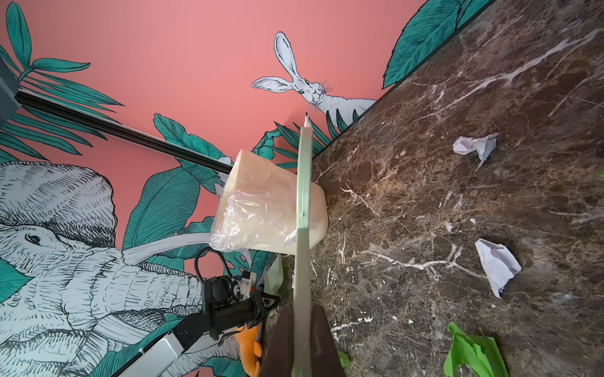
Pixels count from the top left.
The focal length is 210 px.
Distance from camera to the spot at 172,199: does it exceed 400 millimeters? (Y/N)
Y

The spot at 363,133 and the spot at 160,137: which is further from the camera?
the spot at 160,137

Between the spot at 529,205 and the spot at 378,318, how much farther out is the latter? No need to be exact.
around 130 millimeters

